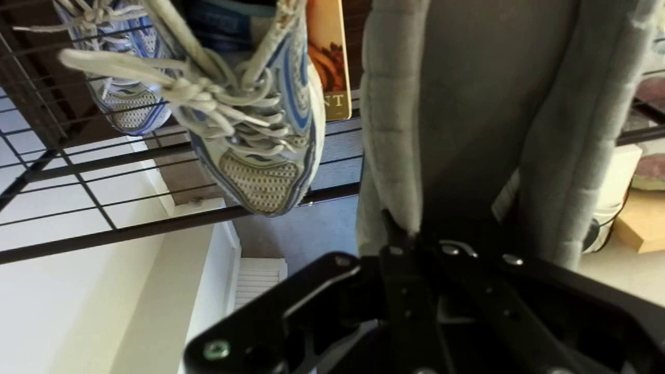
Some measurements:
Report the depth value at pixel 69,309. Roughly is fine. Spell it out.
one hundred centimetres
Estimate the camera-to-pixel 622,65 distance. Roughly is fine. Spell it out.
twelve centimetres
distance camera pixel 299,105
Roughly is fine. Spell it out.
twenty-four centimetres
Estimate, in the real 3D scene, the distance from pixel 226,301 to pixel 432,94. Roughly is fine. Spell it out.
one hundred fifty-nine centimetres
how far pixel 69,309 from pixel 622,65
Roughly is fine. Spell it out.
one hundred twenty-three centimetres
